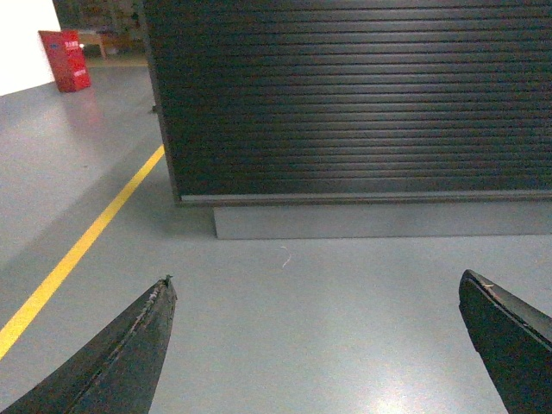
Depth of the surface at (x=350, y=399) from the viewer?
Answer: 0.659 metres
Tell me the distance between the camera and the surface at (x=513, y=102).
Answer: 0.859 metres
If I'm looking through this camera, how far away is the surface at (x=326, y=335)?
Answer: 0.784 metres
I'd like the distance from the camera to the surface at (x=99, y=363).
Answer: 0.069 metres
